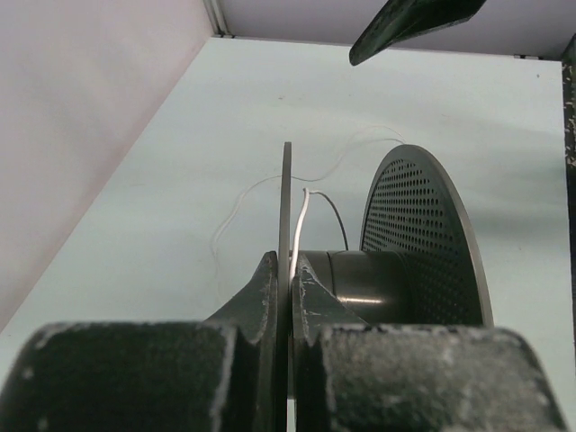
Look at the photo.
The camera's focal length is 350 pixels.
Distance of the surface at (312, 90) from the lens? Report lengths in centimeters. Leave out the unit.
66.1
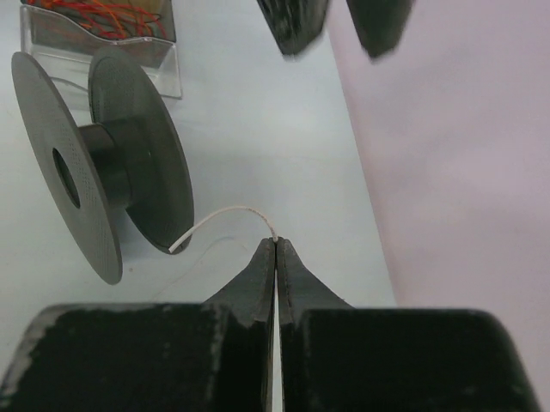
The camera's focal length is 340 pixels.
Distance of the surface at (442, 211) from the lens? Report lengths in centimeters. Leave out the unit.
55.3
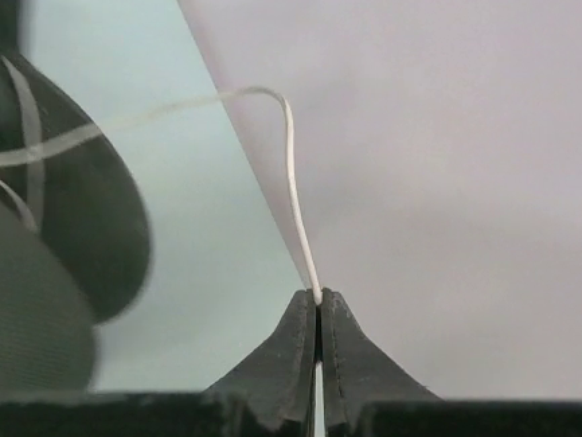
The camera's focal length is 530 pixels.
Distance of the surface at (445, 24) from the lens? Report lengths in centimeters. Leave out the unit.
49.5
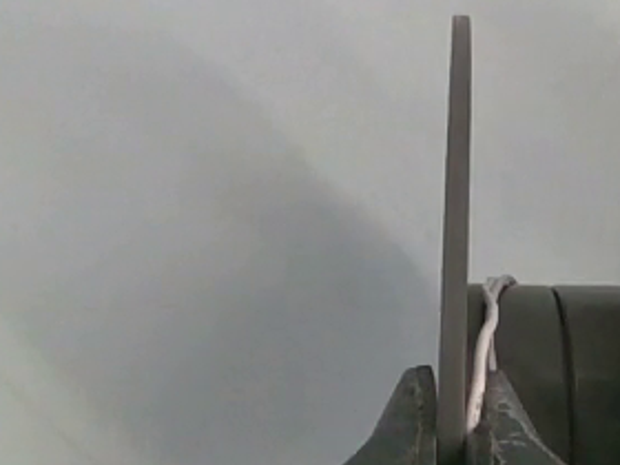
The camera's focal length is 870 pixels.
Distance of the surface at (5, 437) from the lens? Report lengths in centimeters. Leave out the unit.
37.0
